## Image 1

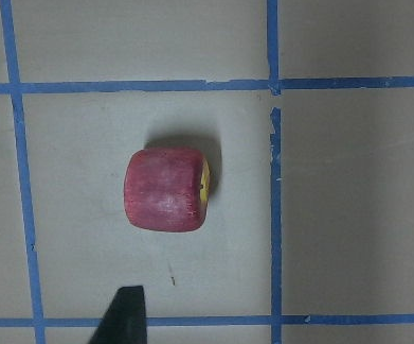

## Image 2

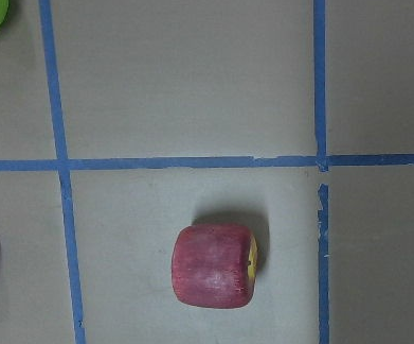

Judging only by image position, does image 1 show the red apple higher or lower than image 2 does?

Higher

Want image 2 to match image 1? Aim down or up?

Down

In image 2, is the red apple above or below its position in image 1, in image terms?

Below

